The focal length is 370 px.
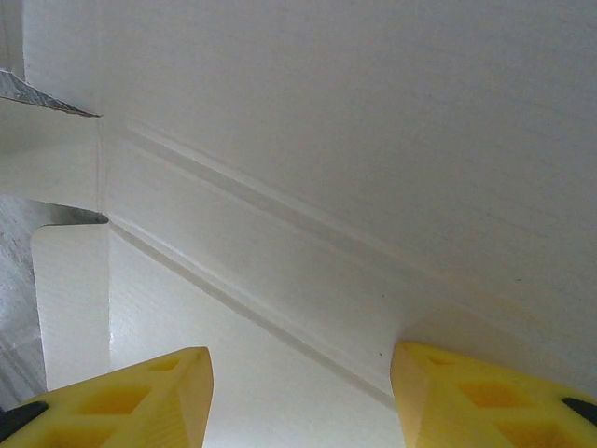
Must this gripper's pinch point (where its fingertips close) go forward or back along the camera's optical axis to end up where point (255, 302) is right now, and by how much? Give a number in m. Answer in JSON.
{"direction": "forward", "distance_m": 0.022}

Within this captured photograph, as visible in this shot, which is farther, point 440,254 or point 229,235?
point 229,235

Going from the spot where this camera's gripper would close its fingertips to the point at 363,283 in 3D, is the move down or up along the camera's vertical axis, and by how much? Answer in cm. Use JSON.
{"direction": "up", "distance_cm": 2.0}

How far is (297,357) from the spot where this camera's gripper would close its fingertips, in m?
0.021

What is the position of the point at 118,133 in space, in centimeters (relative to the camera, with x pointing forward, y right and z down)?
(12.3, -6.2, -3.1)

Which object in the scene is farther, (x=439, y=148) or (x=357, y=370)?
(x=357, y=370)

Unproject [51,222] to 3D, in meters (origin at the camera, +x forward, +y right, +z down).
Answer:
(0.165, -0.113, -0.001)

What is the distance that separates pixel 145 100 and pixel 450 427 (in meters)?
0.116

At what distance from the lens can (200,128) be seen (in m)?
0.105

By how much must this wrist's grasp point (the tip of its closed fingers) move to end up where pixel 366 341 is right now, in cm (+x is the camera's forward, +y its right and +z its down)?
(0.6, 1.7, -0.4)

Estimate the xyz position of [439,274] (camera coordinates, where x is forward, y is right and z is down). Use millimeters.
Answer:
(84, 32, 12)

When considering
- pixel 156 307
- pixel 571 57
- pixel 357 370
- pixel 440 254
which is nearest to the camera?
pixel 571 57

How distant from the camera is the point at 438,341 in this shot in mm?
89

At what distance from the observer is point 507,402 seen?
0.227 ft

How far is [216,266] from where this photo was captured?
0.119 meters

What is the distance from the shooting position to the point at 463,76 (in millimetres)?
70

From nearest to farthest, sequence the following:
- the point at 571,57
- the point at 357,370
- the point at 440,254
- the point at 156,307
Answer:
the point at 571,57 → the point at 440,254 → the point at 357,370 → the point at 156,307

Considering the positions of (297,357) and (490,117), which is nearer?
(490,117)

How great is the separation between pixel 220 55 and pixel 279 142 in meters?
0.028

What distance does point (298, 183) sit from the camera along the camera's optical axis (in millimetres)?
95

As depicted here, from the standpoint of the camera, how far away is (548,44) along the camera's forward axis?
62 millimetres

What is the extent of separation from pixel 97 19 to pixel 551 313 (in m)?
0.146

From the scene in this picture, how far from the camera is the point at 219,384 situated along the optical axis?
5.44 inches

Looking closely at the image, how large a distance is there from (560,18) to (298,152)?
0.185ft

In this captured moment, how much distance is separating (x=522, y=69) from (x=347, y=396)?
0.094 meters

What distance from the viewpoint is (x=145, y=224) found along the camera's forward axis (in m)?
0.131

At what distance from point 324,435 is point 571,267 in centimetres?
9.0
